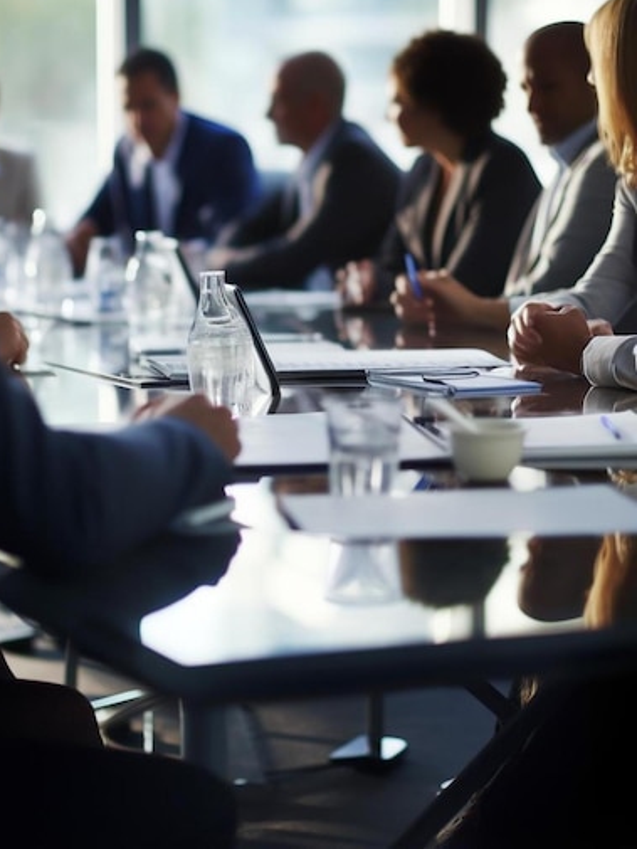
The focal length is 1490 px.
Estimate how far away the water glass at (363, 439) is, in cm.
141.3
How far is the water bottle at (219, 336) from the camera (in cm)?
213.7
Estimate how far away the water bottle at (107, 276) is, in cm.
375.2
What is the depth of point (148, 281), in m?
3.430
